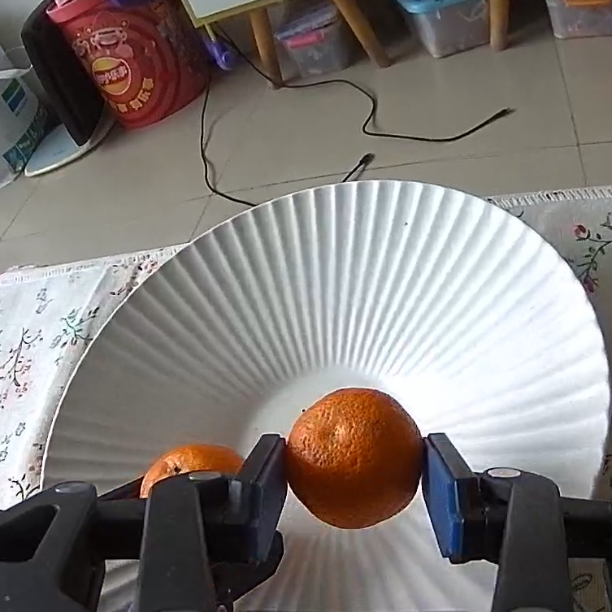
To reach the horizontal middle of the picture, the white ribbed plate at <418, 292> must slide left.
the depth move for the white ribbed plate at <418, 292> to reach the small orange fruit at <355, 453>, relative to the camera, is closer
In this shot, the vertical image direction of the small orange fruit at <355, 453> with respect to the white ribbed plate at <418, 292> is down.
